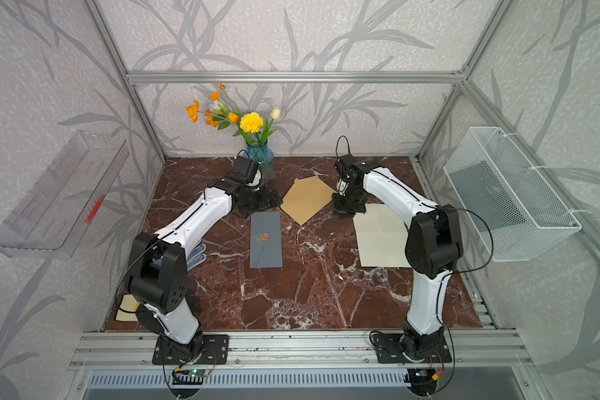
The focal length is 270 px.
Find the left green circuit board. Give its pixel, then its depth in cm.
(191, 376), 72.5 cm
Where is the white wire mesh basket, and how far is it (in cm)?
(526, 222), 60.7 cm
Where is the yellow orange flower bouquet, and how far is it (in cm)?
(219, 112), 102.9 cm
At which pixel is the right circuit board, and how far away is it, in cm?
(422, 382), 70.2 cm
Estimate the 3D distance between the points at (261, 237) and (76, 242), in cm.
53.8
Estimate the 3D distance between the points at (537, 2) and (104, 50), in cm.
125.0
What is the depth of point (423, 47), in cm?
90.7
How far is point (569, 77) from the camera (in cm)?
63.9
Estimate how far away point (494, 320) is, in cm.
83.7
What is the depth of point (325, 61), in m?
0.95
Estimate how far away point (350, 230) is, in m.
0.99
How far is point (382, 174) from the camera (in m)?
0.66
